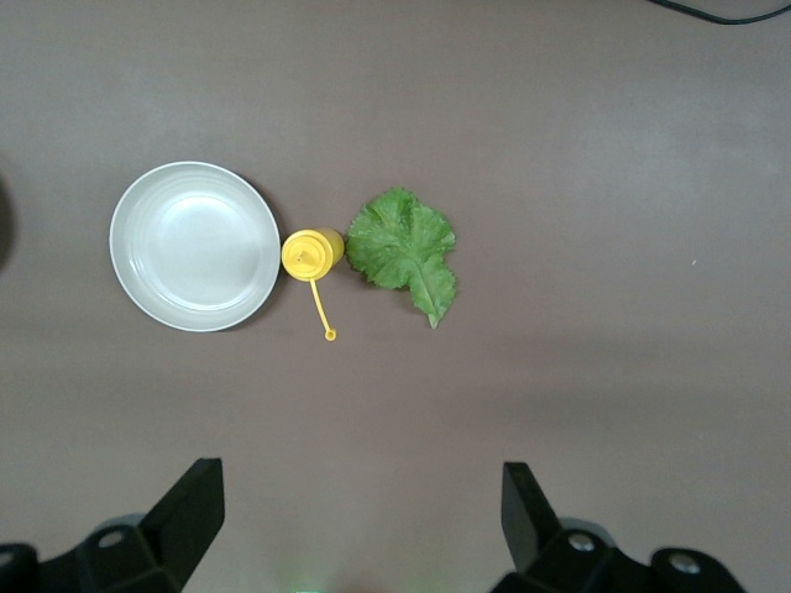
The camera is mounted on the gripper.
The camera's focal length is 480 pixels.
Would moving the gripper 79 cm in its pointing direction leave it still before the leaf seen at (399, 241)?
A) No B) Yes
A) No
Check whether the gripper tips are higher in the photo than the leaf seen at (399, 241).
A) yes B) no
B) no
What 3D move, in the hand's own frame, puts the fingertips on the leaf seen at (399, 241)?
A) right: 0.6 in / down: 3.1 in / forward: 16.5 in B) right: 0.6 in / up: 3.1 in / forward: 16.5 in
B) right: 0.6 in / up: 3.1 in / forward: 16.5 in
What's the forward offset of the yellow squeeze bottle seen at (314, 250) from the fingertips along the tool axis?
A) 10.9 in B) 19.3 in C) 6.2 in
A) 10.9 in
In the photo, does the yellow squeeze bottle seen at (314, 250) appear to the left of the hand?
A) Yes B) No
A) Yes
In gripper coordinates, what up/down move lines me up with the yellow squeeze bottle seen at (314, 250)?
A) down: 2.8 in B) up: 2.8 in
B) up: 2.8 in
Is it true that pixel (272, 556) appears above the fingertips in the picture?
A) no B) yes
A) no
